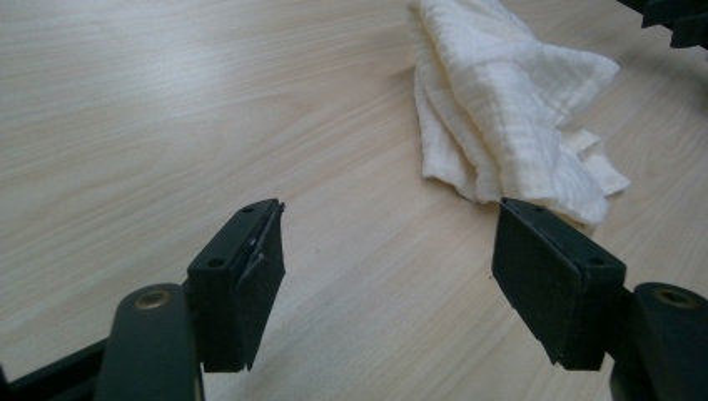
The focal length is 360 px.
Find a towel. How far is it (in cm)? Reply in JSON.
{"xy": [505, 87], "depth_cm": 18.8}
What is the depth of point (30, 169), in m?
0.159
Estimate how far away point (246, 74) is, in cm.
22.8
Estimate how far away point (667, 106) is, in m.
0.328
